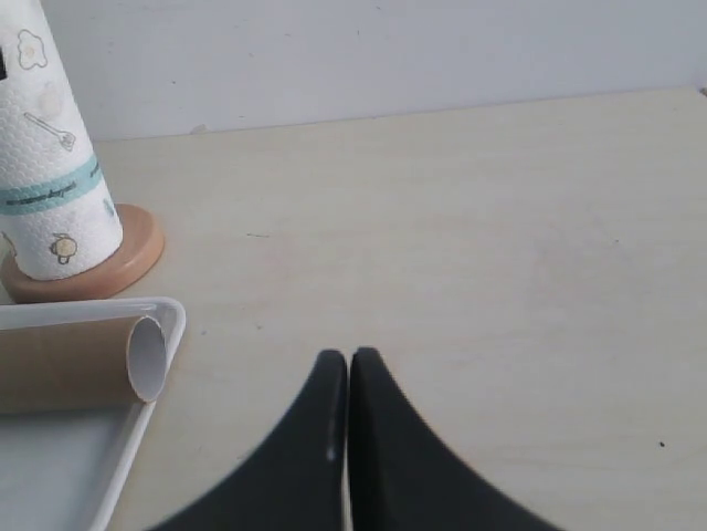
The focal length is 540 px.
**Determine whether pixel column 441, row 184 is positioned farther from the camera than pixel column 669, row 402.**
Yes

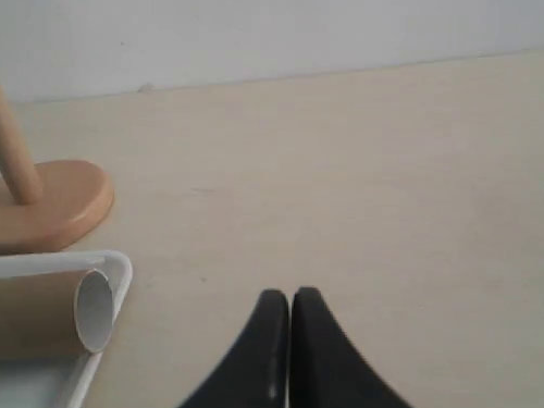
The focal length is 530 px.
**Determine whether pixel column 416, row 403 is positioned farther from the camera than pixel column 158, row 238.**
No

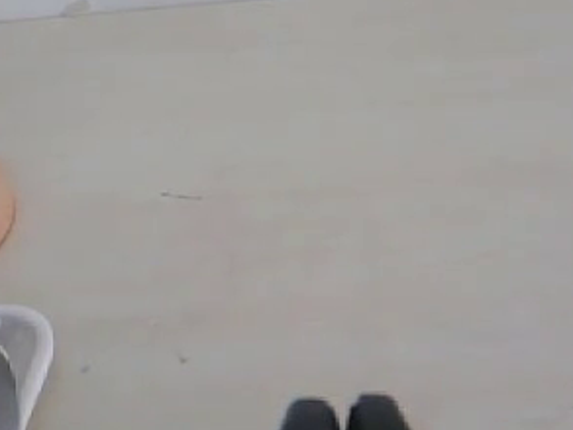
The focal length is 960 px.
**Determine whether pixel column 348, row 12 is positioned farther from the camera than pixel column 540, row 238.**
Yes

